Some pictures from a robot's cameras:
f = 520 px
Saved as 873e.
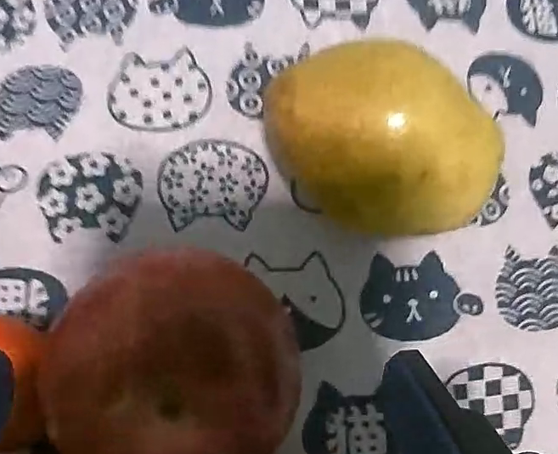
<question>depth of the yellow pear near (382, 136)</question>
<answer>about 150 millimeters</answer>
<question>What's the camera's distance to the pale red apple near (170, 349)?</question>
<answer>about 116 millimeters</answer>
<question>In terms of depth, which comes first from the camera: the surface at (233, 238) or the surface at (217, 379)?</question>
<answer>the surface at (217, 379)</answer>
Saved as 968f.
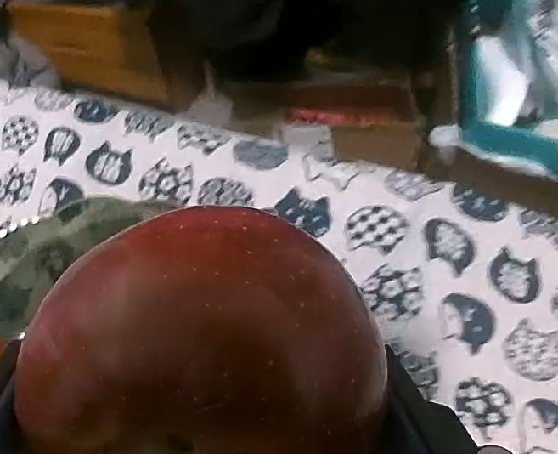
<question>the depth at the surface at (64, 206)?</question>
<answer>about 370 millimeters</answer>
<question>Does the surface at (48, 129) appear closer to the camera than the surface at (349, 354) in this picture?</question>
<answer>no</answer>
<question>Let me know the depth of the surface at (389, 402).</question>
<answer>about 100 millimeters</answer>
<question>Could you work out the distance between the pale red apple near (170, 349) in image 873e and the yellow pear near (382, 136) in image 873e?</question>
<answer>about 84 millimeters</answer>
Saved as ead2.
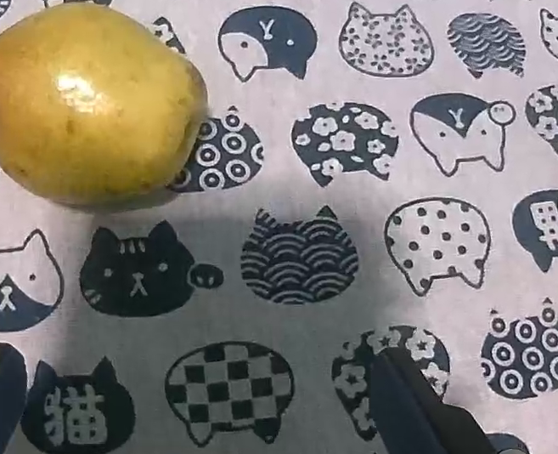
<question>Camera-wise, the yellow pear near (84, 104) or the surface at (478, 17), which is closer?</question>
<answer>the yellow pear near (84, 104)</answer>
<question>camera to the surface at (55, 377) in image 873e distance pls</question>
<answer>about 118 millimeters</answer>
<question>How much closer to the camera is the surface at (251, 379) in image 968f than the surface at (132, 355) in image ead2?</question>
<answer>78 millimeters</answer>
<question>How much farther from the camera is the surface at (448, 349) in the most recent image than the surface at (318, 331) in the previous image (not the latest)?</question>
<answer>81 millimeters</answer>
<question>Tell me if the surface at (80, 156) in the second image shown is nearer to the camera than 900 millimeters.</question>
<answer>yes</answer>
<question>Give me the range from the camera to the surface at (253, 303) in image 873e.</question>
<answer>about 127 millimeters</answer>
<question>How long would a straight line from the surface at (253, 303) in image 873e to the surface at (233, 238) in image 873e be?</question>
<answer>about 65 millimeters</answer>
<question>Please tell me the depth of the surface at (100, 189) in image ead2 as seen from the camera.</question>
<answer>about 149 millimeters</answer>
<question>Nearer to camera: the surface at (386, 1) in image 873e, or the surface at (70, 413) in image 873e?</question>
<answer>the surface at (70, 413) in image 873e</answer>
